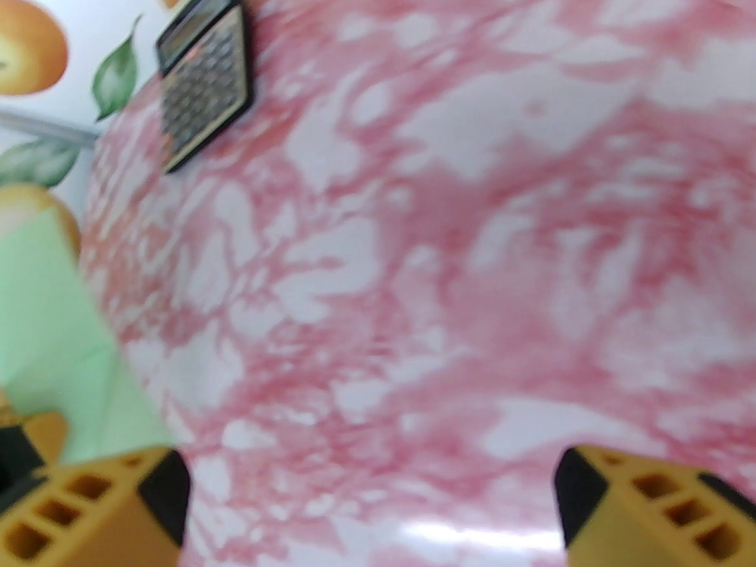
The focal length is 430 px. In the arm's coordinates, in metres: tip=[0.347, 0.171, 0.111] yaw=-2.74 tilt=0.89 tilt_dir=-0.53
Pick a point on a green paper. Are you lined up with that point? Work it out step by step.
Green paper: pixel (52, 353)
Spot straight below the gripper: (526, 421)
Gap right in the picture ≈ -0.236 m
Gap up in the picture ≈ 0.024 m
Picture right, in the arm's axes = (cos(yaw), sin(yaw)) = (cos(-2.74), sin(-2.74)) = (-0.920, -0.391)
Picture up, in the arm's axes = (-sin(yaw), cos(yaw)) = (0.391, -0.920)
Move = gap right × picture right + gap up × picture up = -0.236 × (-0.920, -0.391) + 0.024 × (0.391, -0.920) = (0.227, 0.070) m
Goal = tip + move = (0.347, 0.171) + (0.227, 0.070) = (0.574, 0.241) m
Length of the move = √(0.227² + 0.070²) = 0.238 m
Lined up (within 0.02 m)? 0.238 ≥ 0.02, so no
